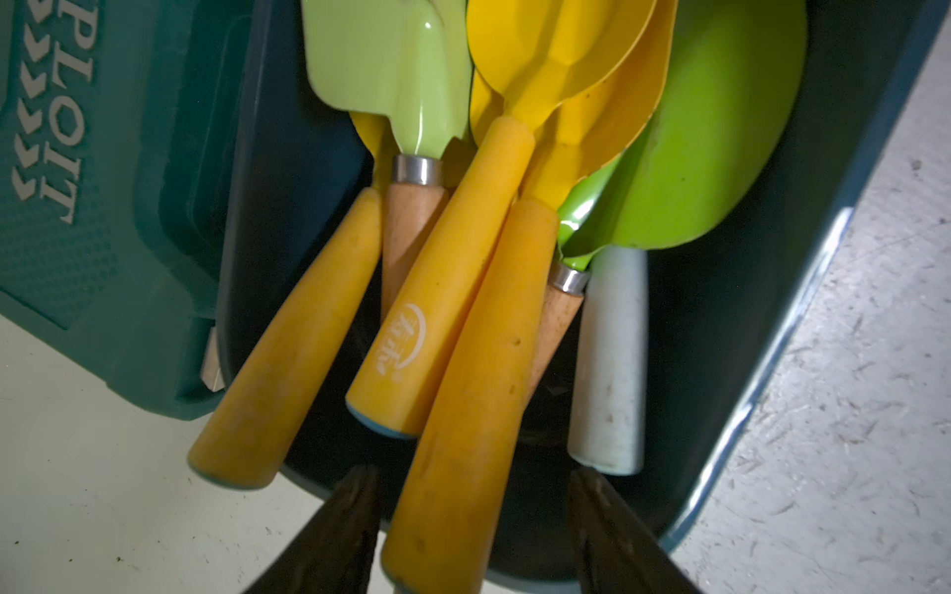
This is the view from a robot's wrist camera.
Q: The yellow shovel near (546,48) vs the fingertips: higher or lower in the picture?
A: In the picture, the yellow shovel near (546,48) appears higher than the fingertips.
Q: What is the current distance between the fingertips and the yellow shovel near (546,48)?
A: It measures 14.0 centimeters.
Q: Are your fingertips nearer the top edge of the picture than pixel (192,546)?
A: Yes.
